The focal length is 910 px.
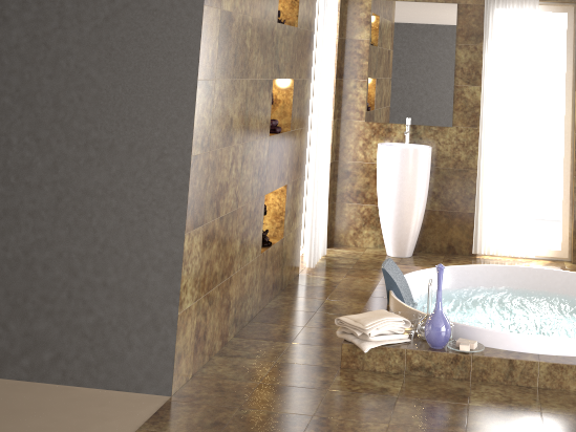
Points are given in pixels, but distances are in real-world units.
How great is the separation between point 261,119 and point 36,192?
1486mm

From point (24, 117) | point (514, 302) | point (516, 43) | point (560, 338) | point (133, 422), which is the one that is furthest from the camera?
point (516, 43)

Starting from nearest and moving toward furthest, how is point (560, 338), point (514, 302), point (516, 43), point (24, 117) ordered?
1. point (24, 117)
2. point (560, 338)
3. point (514, 302)
4. point (516, 43)

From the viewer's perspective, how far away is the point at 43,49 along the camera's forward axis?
4565mm

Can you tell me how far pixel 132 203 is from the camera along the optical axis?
179 inches

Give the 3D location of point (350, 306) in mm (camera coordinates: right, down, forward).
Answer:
(414, 561, 6277)

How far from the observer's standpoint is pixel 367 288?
22.2 ft

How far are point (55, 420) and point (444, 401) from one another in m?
1.73

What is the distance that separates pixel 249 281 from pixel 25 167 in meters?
1.63

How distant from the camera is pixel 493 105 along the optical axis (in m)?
7.77

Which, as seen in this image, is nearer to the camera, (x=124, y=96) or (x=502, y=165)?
(x=124, y=96)

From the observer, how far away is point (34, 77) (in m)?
4.60

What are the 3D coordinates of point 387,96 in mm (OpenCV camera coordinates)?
(858, -997, 8002)

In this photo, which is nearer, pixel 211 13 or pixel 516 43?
pixel 211 13

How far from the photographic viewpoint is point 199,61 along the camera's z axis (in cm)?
440

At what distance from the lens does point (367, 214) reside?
8198 millimetres

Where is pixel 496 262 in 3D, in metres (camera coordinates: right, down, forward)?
(1.72, 0.39, 7.80)

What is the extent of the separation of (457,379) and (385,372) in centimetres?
37

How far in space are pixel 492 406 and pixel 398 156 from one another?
3.30 metres

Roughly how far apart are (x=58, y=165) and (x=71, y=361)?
2.93 feet

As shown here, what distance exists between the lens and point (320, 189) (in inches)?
291

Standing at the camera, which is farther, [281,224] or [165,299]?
[281,224]

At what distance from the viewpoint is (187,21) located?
438cm
